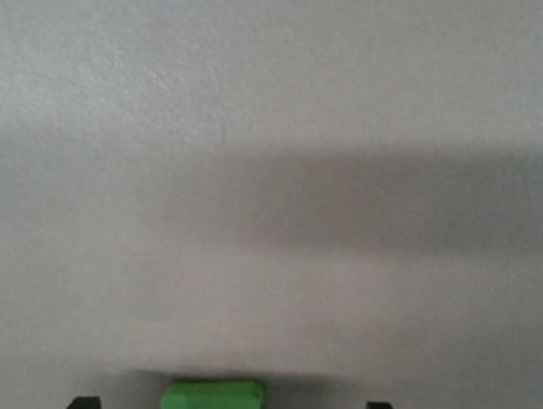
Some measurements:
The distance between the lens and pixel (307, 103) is 0.156 meters.
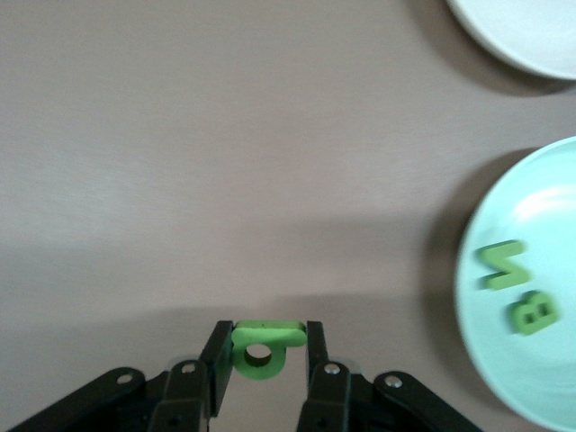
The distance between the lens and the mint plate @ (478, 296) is 0.238 meters.
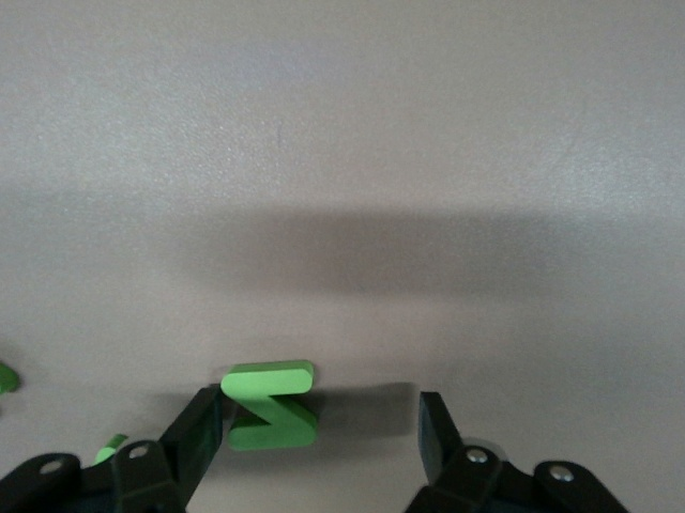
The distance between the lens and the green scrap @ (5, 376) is 0.144 meters.
